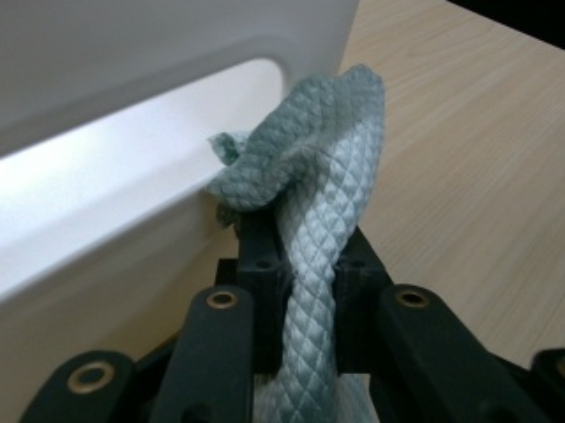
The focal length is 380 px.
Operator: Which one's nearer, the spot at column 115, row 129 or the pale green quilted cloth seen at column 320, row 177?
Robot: The pale green quilted cloth seen at column 320, row 177
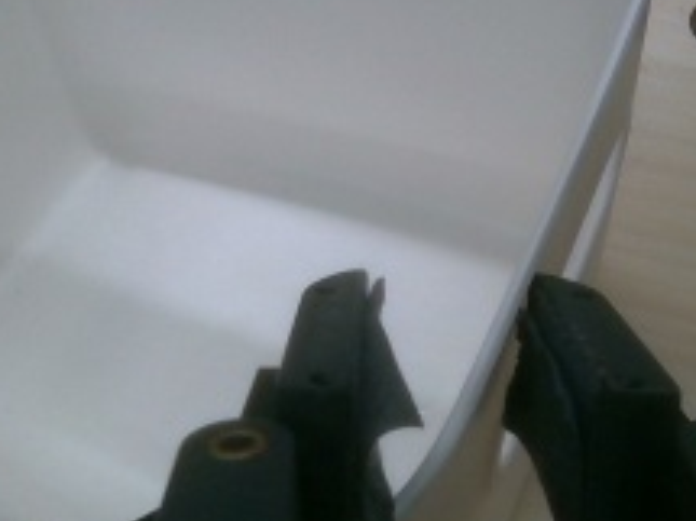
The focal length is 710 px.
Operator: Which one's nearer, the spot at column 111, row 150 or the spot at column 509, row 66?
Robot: The spot at column 509, row 66
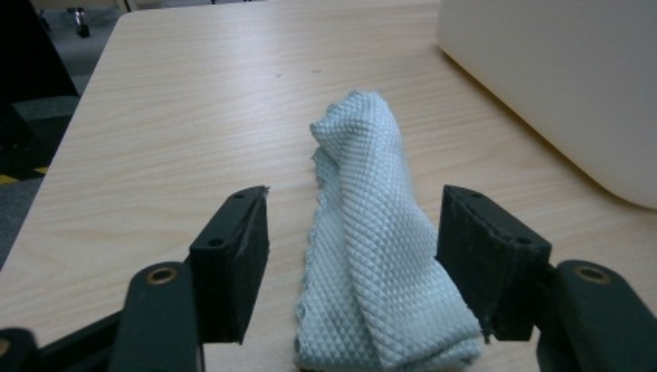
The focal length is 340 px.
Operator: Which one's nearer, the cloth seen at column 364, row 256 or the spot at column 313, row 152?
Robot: The cloth seen at column 364, row 256
